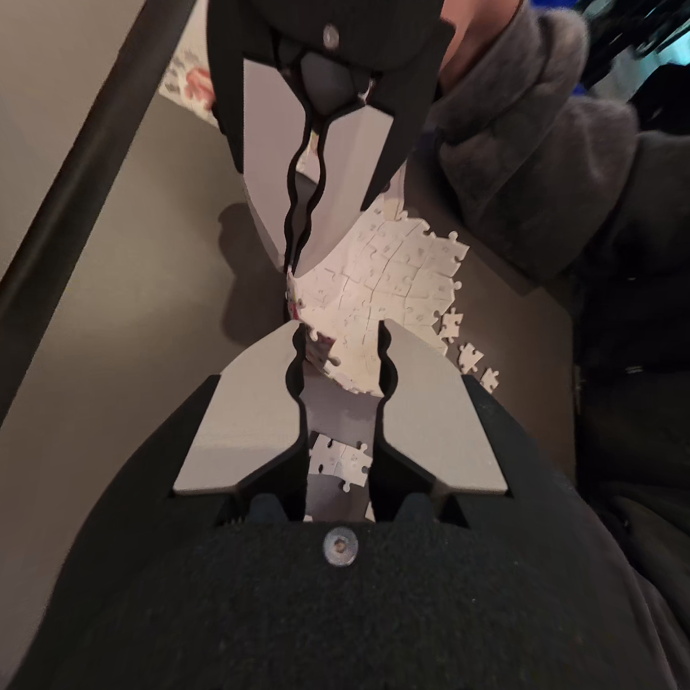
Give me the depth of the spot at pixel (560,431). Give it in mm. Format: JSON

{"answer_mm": 401}

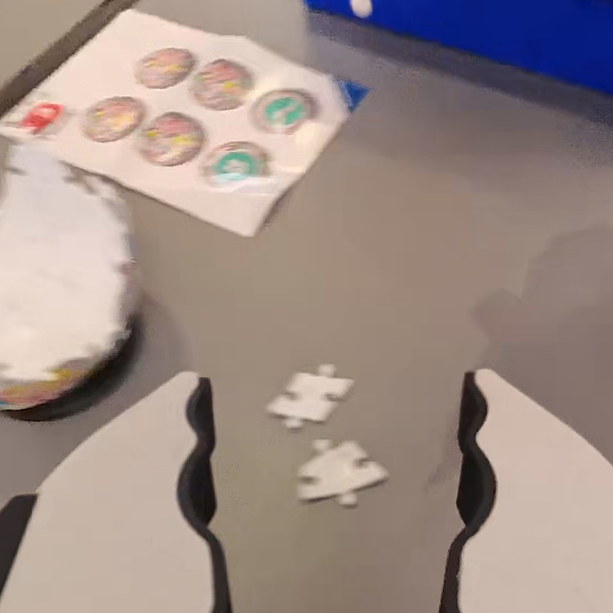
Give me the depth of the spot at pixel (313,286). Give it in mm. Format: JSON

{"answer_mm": 344}

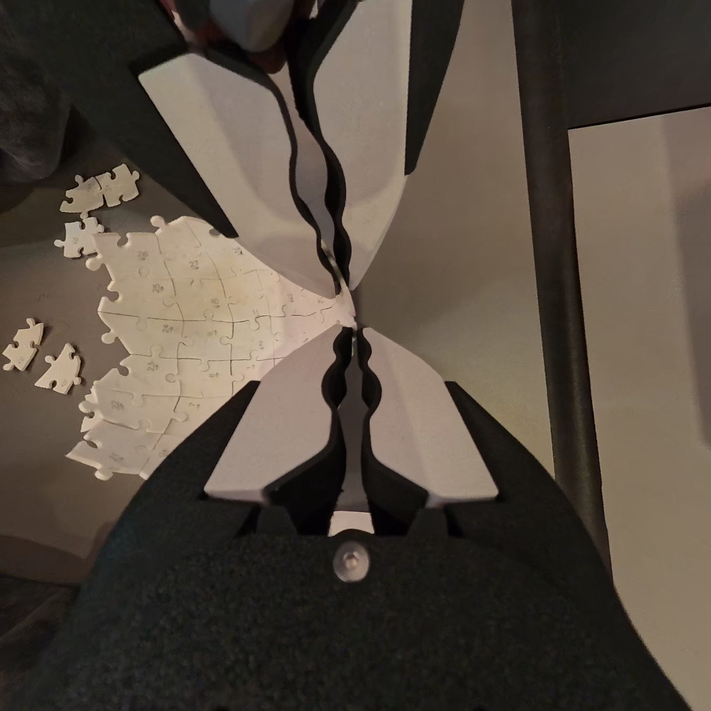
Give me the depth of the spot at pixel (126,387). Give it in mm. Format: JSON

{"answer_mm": 149}

